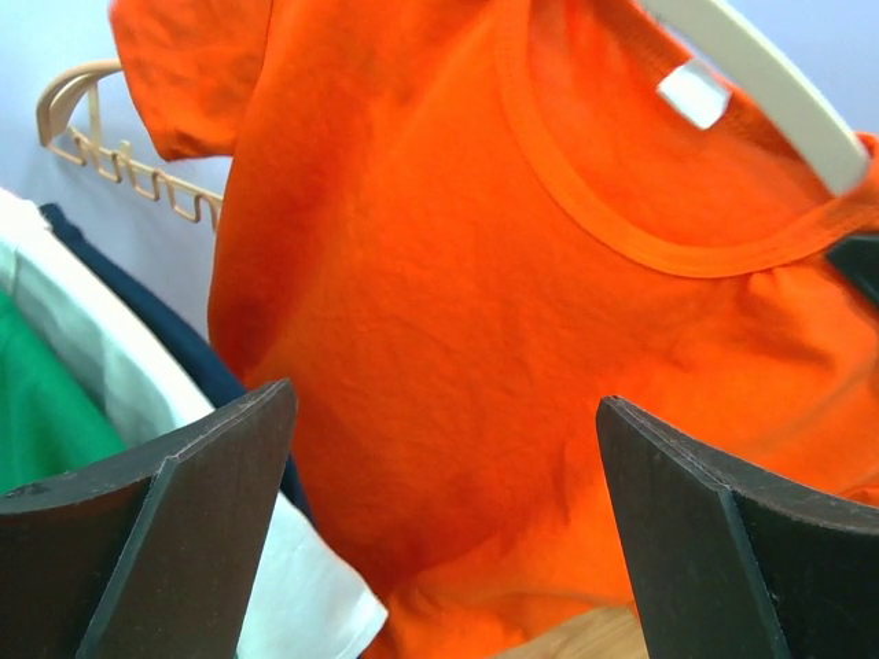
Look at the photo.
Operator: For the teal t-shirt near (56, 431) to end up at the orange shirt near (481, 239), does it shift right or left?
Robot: Right
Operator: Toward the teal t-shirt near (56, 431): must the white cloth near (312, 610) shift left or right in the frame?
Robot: Left
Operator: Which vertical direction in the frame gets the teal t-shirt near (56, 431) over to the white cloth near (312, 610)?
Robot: Down
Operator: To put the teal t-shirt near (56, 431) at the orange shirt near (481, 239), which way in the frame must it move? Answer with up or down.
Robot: Up
